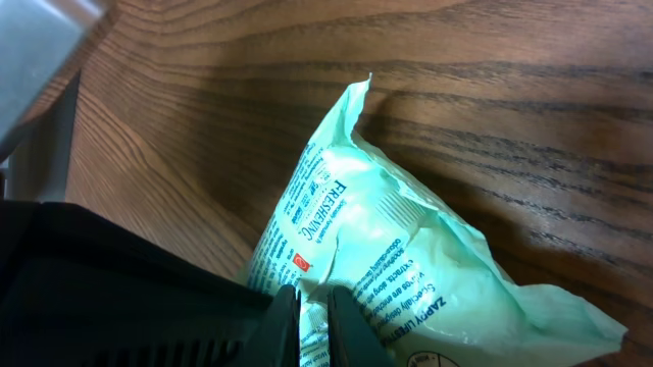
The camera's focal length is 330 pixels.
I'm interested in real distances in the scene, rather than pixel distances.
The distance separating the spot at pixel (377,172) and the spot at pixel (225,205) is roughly 4.0 inches.
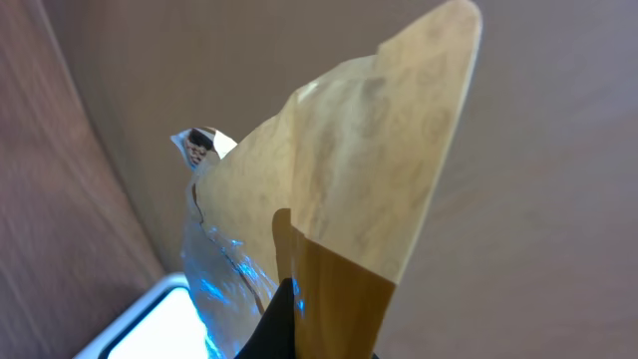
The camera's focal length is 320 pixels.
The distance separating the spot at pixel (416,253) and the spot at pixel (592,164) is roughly 4.7 inches.
